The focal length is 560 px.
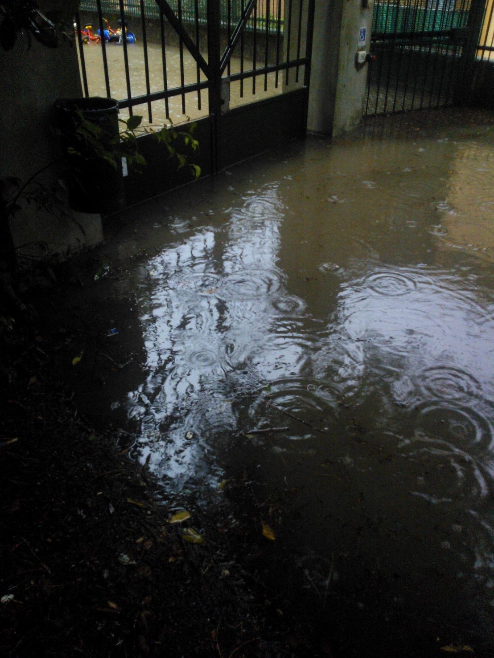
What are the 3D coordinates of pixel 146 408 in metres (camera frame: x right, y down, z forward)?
(-0.61, 0.49, 3.43)

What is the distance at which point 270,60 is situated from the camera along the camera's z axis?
11586mm

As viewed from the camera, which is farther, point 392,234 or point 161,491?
point 392,234

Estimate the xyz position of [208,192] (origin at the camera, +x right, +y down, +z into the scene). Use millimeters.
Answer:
(-448, -1588, 6543)

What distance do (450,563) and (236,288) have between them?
2724 millimetres

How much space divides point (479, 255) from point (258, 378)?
9.18ft

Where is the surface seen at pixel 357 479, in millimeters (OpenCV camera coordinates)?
(590, 801, 2998)

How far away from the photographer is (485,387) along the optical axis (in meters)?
3.61

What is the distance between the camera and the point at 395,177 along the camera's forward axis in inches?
275

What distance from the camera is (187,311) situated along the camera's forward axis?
172 inches

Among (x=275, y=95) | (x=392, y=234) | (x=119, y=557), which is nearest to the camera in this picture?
(x=119, y=557)

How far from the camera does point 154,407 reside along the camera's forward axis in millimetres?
3436

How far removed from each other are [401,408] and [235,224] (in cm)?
300

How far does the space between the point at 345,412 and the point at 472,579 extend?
116 cm

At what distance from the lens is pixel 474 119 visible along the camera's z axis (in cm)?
960

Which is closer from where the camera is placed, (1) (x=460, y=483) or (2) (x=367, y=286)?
(1) (x=460, y=483)

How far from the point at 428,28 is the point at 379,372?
8364 millimetres

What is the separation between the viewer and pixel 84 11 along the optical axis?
45.1 ft

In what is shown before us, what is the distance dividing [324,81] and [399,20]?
2409 mm

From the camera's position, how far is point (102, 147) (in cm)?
430

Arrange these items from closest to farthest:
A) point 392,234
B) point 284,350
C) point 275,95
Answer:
point 284,350 → point 392,234 → point 275,95

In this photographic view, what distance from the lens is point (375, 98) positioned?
11328mm

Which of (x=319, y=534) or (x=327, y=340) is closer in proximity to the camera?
(x=319, y=534)
